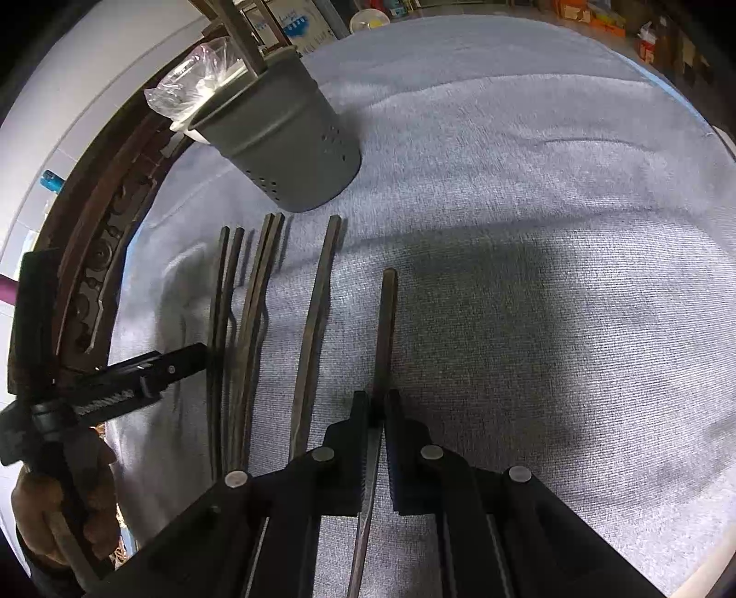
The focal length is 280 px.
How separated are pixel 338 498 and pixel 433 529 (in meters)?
0.073

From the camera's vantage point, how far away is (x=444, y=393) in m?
0.123

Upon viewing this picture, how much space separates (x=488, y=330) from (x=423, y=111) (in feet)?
0.617

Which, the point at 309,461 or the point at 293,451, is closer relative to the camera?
the point at 309,461

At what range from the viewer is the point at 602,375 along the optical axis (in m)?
0.096

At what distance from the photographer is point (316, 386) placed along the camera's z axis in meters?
0.147

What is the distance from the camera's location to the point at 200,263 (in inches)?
8.97

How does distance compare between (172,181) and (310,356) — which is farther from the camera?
(172,181)

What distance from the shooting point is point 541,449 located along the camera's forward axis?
99mm

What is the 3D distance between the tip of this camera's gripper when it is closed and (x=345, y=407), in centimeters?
1.8

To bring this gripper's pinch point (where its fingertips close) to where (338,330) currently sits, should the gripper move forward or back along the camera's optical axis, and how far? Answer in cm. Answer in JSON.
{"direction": "forward", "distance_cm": 2.3}

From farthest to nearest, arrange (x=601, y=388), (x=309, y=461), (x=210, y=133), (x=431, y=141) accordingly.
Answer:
(x=431, y=141)
(x=210, y=133)
(x=601, y=388)
(x=309, y=461)

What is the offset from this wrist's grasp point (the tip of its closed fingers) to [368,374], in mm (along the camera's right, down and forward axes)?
(-3, -11, 9)

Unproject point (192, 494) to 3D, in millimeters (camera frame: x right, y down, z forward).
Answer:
(-144, 137, 159)

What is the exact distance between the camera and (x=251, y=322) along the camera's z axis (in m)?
0.166

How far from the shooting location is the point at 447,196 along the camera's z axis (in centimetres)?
15.2

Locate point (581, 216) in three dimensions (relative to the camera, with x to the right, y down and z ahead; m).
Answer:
(0.115, -0.059, 0.117)

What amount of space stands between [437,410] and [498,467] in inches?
1.56

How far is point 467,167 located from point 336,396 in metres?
0.158

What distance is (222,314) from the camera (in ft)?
0.598

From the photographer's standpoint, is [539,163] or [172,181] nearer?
[539,163]

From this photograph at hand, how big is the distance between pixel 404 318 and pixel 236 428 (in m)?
0.121

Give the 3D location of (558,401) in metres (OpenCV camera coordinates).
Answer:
(0.082, 0.035, 0.102)

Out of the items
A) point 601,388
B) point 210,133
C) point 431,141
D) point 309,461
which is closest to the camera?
point 309,461

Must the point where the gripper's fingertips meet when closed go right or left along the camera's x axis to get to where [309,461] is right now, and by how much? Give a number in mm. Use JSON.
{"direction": "left", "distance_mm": 19}

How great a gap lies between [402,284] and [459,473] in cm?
10.0

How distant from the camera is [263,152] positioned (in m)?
0.137
